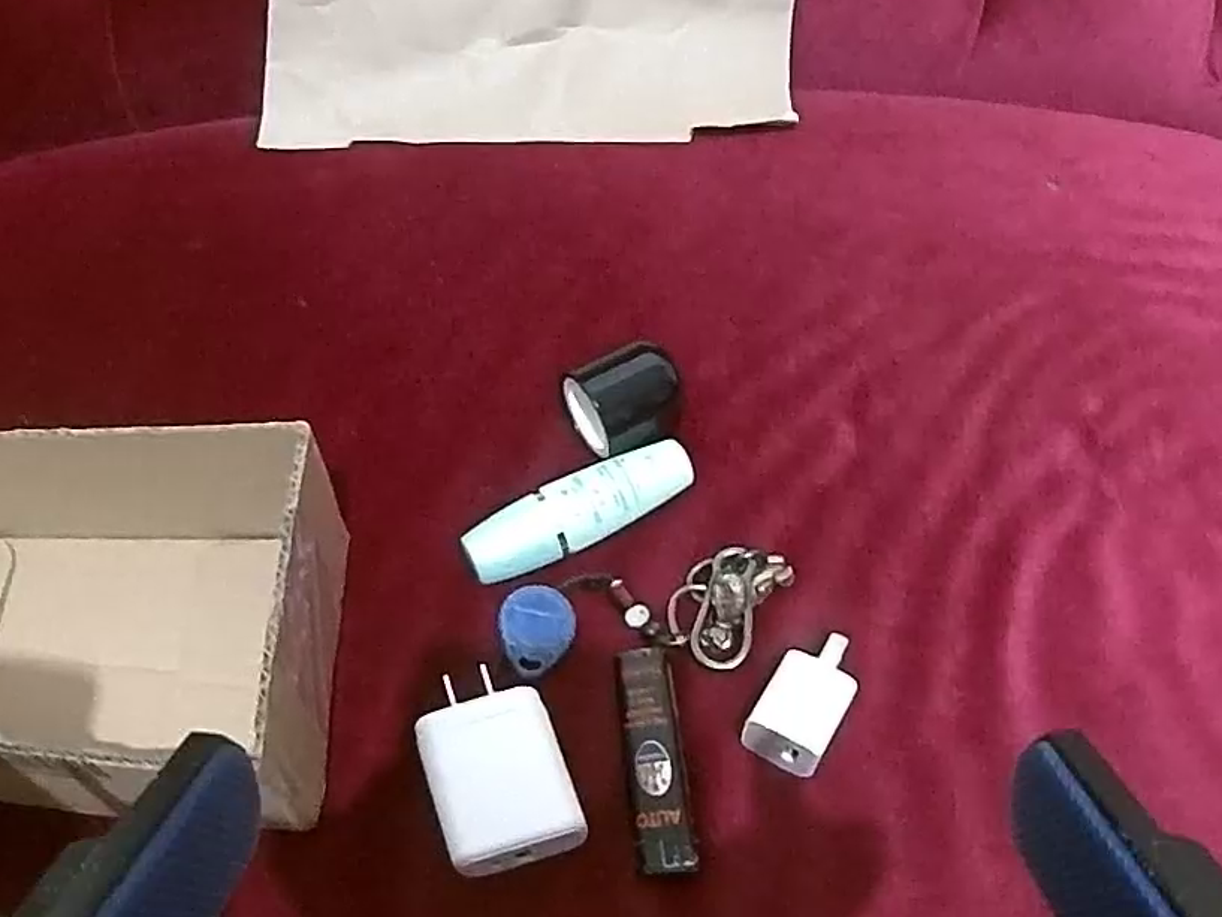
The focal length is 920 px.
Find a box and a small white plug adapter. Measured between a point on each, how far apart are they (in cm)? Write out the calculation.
Box: at (14, 614), depth: about 30.5 cm
Small white plug adapter: at (495, 769), depth: about 26.9 cm
Difference in the image plane: about 20.9 cm
Depth difference = 30.5 - 26.9 = 3.6 cm
Distance = sqrt(difference in the image plane^2 + depth difference^2) = sqrt(20.9^2 + 3.6^2) = 21.2 cm
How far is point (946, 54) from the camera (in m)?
0.520
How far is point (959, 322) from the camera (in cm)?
41.0
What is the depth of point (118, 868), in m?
0.076
